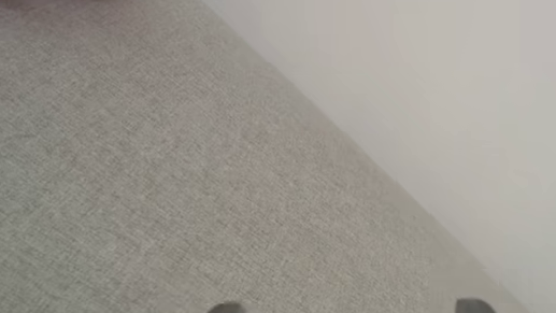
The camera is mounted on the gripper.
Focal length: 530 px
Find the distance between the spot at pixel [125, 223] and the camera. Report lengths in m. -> 0.23 m.
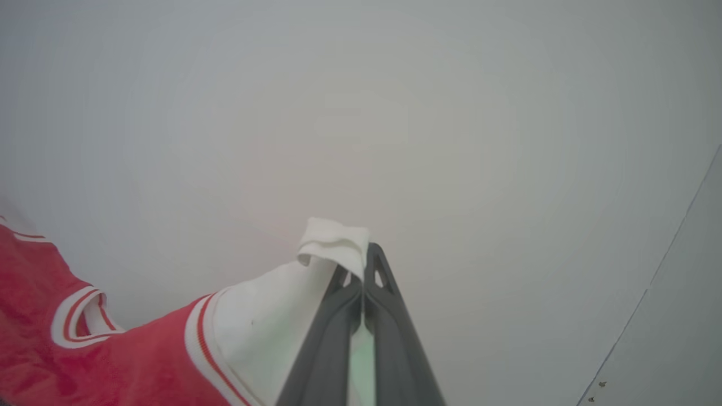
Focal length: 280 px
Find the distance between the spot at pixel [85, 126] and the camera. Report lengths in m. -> 0.43 m.
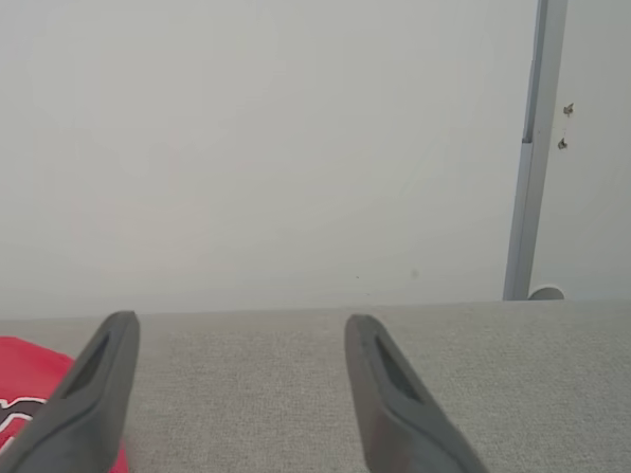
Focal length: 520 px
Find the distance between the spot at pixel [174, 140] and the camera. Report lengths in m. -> 0.54 m.
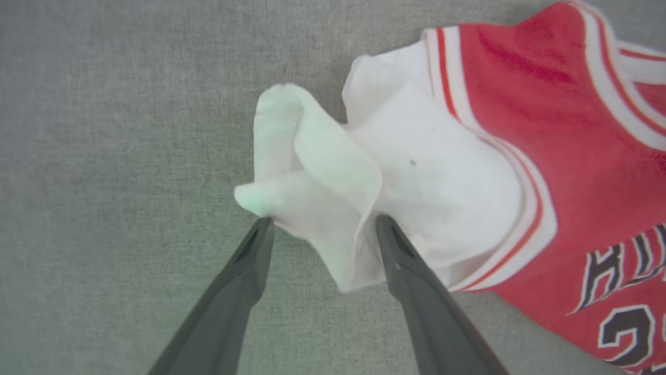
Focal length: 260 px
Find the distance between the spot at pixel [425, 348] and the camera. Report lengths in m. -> 0.06 m.
